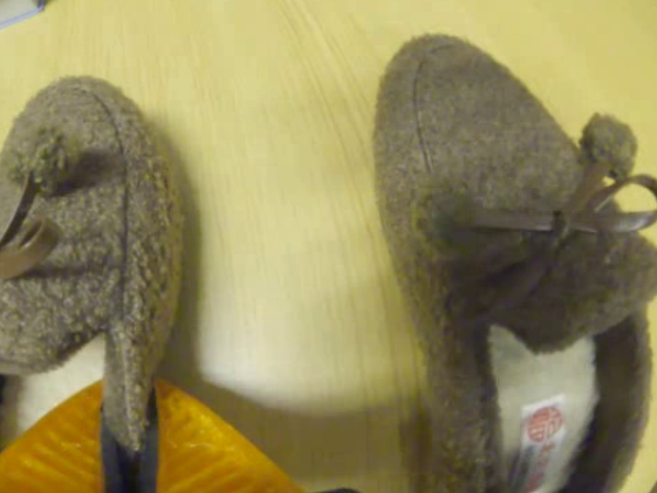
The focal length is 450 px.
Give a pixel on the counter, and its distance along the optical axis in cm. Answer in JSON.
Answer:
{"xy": [291, 116], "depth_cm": 21.2}

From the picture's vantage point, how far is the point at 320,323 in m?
0.179

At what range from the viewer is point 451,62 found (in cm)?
15.9

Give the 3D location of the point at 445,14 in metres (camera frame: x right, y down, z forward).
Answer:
(0.091, -0.159, 0.249)

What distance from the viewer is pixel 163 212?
0.139 m

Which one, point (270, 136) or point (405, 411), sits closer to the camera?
point (405, 411)

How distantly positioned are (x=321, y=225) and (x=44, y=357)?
12.5 centimetres

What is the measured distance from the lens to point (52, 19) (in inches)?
9.22

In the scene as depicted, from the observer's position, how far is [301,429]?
0.540ft

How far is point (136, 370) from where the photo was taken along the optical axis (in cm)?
11.3

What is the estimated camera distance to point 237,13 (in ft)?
0.781

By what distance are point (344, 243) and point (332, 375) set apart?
0.061 meters

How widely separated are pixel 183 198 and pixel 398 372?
5.01 inches

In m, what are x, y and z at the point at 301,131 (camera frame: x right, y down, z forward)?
(-0.011, -0.062, 0.209)

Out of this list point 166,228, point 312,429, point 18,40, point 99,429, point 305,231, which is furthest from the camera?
point 18,40

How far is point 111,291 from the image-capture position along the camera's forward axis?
0.118 m

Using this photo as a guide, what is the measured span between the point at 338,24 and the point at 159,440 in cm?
25.1

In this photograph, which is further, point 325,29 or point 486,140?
point 325,29
